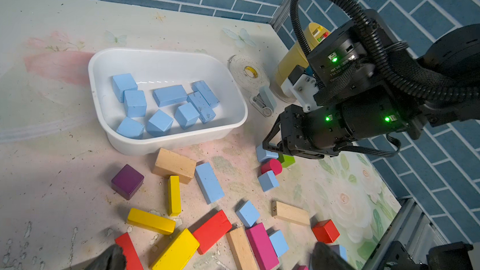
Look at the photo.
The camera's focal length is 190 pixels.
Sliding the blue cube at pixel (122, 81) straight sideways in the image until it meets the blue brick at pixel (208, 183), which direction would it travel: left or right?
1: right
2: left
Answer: 1
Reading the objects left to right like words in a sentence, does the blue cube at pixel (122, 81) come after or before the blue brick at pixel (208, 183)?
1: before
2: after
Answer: 1
